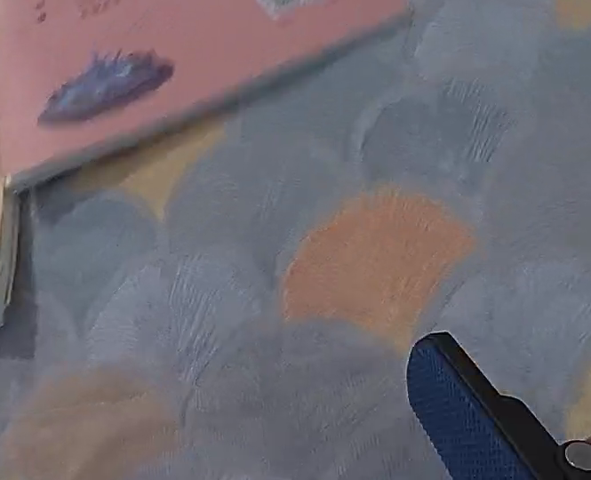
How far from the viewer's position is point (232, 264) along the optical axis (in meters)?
0.168

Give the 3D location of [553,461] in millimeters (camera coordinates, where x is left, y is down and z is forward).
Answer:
(-41, 35, 74)

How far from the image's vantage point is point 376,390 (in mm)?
145

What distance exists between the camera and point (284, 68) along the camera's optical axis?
191mm

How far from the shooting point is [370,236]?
167 millimetres

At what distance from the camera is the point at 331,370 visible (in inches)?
5.88

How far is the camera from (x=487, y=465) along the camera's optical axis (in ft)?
0.274

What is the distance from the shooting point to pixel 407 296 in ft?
0.516

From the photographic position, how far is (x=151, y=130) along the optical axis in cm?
19.2

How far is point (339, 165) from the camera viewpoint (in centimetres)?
17.6
